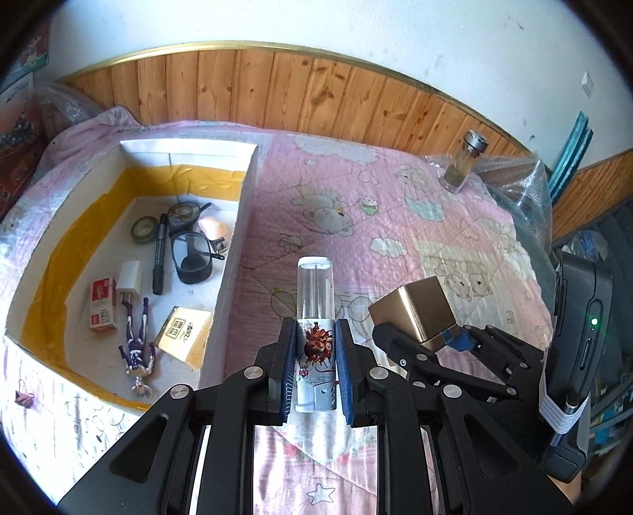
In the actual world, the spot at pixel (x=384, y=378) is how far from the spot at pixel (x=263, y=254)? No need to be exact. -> 28 cm
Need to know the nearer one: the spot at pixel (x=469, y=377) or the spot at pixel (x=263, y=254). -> The spot at pixel (x=469, y=377)
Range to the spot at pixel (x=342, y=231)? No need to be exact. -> 39 cm
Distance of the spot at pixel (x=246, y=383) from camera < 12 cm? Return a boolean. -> True
